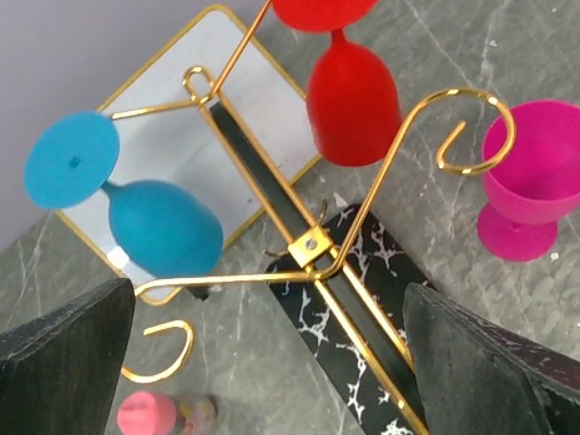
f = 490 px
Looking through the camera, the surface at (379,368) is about 0.227 metres away.
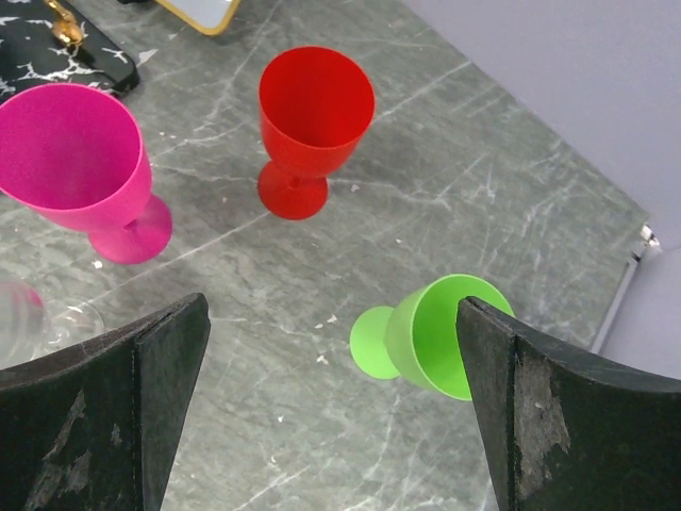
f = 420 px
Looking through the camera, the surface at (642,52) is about 0.423 metres away.
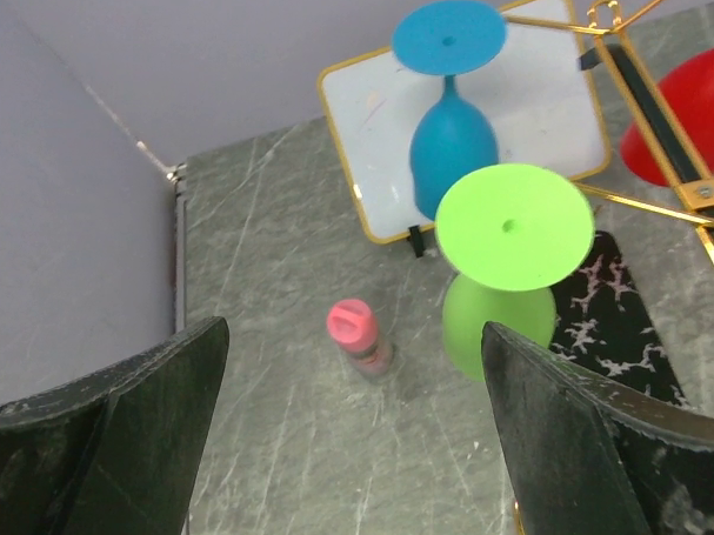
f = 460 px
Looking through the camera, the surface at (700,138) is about 0.360 metres away.
